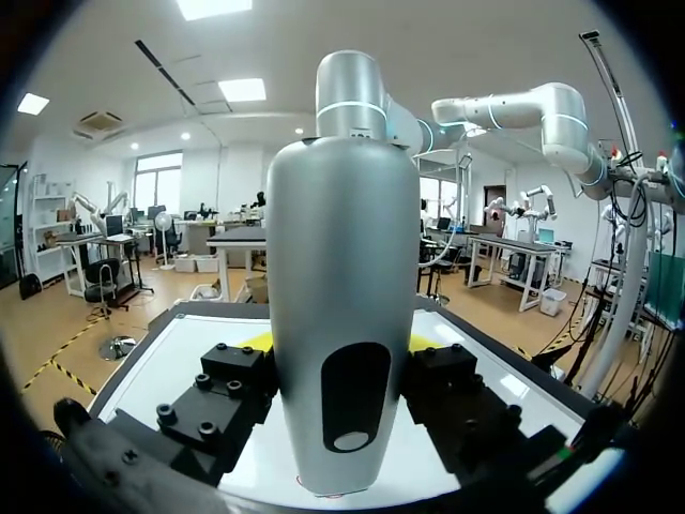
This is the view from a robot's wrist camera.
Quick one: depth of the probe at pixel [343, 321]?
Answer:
2.7 in
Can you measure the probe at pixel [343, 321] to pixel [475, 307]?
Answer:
107.8 in
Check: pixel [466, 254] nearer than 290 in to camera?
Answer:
Yes
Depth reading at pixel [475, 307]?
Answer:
88.0 in
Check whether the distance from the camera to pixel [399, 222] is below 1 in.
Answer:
No
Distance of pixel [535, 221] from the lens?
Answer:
101.0 in
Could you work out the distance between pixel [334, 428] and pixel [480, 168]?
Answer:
259.8 in
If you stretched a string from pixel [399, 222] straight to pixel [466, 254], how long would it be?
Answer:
181.9 in
